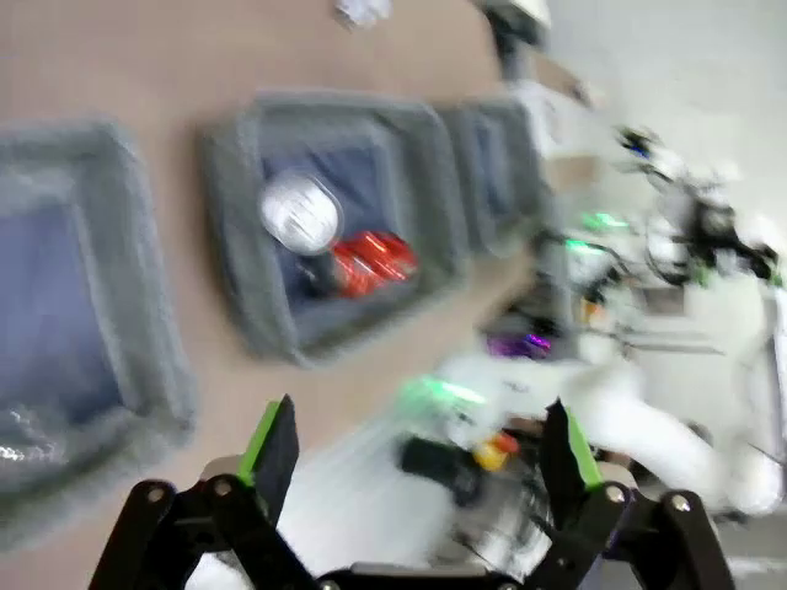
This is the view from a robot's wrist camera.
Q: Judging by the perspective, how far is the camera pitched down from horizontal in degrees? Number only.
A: 37
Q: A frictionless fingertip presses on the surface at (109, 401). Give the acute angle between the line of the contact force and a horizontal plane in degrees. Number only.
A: 86
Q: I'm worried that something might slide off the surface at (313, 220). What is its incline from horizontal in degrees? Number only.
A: 24
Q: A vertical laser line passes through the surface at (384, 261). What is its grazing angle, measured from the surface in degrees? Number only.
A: 75
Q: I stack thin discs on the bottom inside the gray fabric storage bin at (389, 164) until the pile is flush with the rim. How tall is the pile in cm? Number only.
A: 7.4
